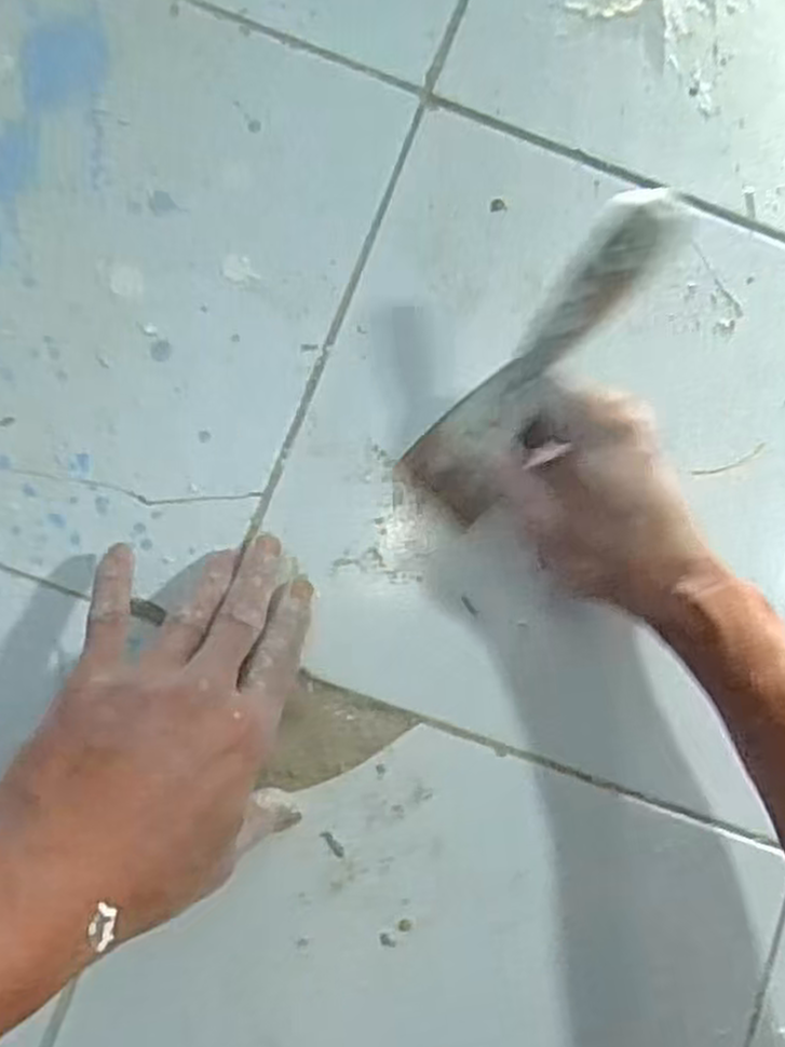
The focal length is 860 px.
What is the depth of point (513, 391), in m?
0.361
